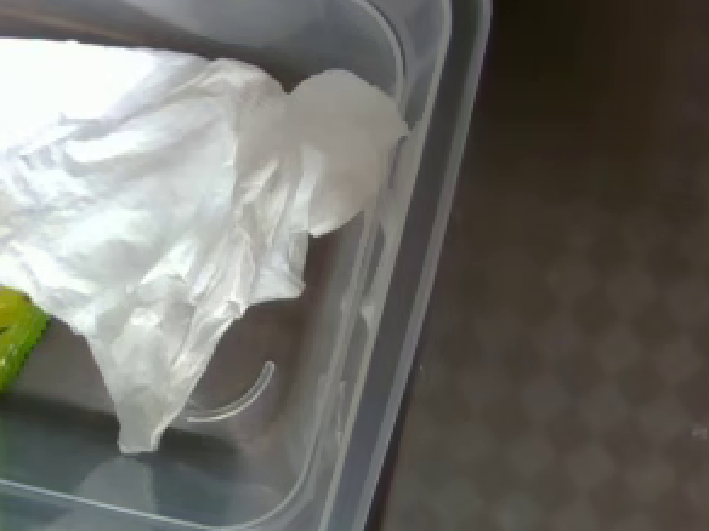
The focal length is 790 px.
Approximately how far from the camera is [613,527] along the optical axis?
239 mm

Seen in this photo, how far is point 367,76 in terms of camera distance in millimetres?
190

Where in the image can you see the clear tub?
(416, 170)

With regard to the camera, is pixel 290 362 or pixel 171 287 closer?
pixel 171 287

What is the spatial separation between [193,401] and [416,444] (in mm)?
67

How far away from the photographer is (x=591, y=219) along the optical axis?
24.1cm

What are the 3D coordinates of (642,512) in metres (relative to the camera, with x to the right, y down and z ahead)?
(0.082, 0.072, 0.240)

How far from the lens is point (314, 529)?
14.1 centimetres

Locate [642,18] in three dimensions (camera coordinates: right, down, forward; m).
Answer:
(0.080, -0.070, 0.245)

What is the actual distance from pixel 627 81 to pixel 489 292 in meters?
0.072

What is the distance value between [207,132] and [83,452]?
0.311ft

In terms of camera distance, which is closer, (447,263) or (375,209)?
(375,209)

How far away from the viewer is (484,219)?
0.238m

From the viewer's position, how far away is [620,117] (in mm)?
243

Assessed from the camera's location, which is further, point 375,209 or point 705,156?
point 705,156

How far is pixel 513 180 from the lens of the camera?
0.239 metres

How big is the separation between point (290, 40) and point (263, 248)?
0.058 metres

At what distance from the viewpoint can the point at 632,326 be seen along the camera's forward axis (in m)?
0.242
